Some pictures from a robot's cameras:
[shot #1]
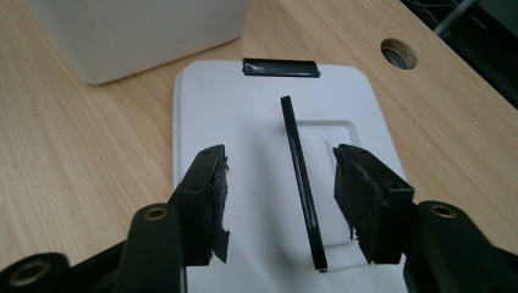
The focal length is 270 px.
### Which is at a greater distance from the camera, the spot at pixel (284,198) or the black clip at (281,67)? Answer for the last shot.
The black clip at (281,67)

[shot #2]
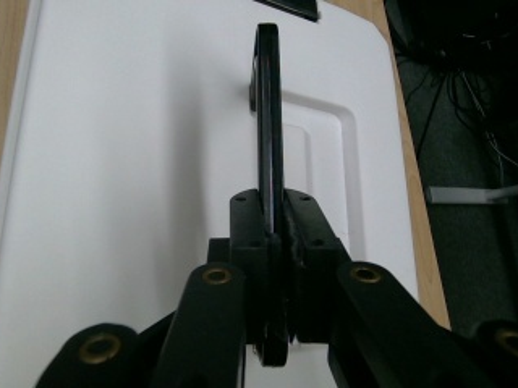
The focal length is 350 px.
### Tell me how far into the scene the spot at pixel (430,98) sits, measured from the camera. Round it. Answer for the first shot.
30 cm

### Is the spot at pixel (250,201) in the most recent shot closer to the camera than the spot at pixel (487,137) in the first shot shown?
Yep

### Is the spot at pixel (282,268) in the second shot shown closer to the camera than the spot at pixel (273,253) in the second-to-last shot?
Yep

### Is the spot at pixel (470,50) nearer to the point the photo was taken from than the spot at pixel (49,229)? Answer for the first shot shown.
Nope

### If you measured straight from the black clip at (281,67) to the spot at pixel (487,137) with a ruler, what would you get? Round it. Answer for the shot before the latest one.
25 cm

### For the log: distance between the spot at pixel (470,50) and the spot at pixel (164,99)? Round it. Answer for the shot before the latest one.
183 cm

